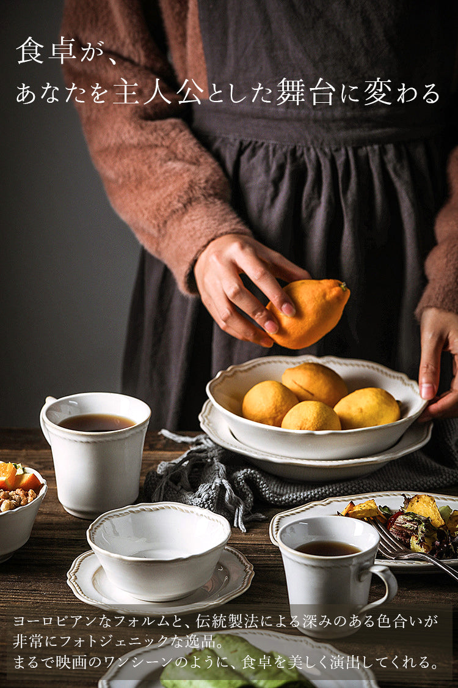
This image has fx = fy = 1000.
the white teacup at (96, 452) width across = 83 millimetres
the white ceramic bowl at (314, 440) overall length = 210 millimetres
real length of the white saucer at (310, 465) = 219 millimetres
